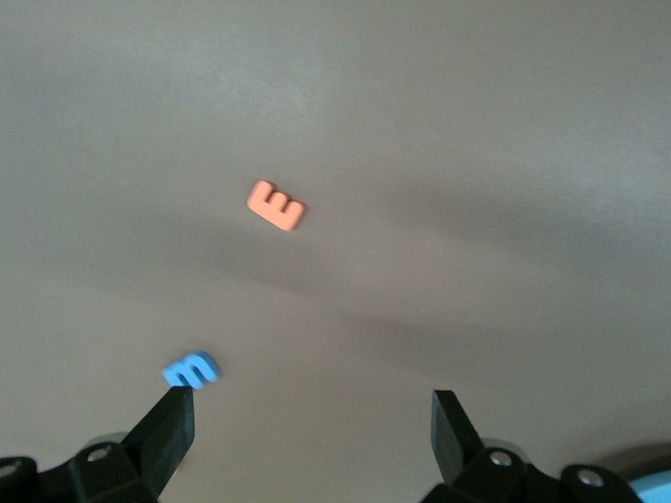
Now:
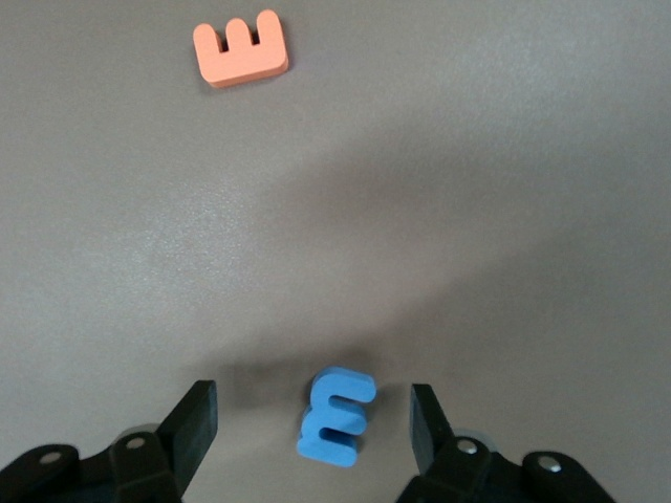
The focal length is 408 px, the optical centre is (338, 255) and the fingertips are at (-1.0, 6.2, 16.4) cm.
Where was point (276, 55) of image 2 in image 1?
[287, 224]
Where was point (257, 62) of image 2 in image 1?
[276, 220]
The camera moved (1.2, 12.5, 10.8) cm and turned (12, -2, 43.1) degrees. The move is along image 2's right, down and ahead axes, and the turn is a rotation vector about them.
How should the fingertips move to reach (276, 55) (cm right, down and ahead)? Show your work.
Match in image 1: (287, 224)
Lens distortion: small
Without the rotation = (287, 224) rotated by (-12, 2, -43.1) degrees = (323, 341)
Disparity in y = 341 - 55 = 286 px
Pixels from centre = 341 - 255 = 86 px
Depth = (focal length * move down - pixels from centre * move ahead) / disparity = (408 * 12.5 - 86 * 10.8) / 286 = (5100 - 928.8) / 286 = 4171.2 / 286 = 14.6 cm
Right of the camera: about -2.3 cm
Down from the camera: about -7.3 cm
From the fingertips = (right, down, depth) - fingertips = (-2.3, -7.3, 14.6) - (-1.0, 6.2, 16.4) = (-1.3, -13.5, -1.8) cm
Between the fingers? no
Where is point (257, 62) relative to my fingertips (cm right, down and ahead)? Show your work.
Match in image 1: (276, 220)
Lens distortion: small
Without the rotation = (276, 220) rotated by (-12, 2, -43.1) degrees = (312, 345)
Disparity in y = 345 - 62 = 283 px
Pixels from centre = 345 - 255 = 90 px
Depth = (focal length * move down - pixels from centre * move ahead) / disparity = (408 * 12.5 - 90 * 10.8) / 283 = (5100 - 972) / 283 = 4128 / 283 = 14.6 cm
Right of the camera = (x - centre x) * depth / focal length = (257 - 338) * 14.6 / 408 = -2.9 cm
Down from the camera = (y - centre y) * depth / focal length = (62 - 255) * 14.6 / 408 = -6.9 cm
From the fingertips = (right, down, depth) - fingertips = (-2.9, -6.9, 14.6) - (-1.0, 6.2, 16.4) = (-1.9, -13.1, -1.8) cm
Between the fingers? no
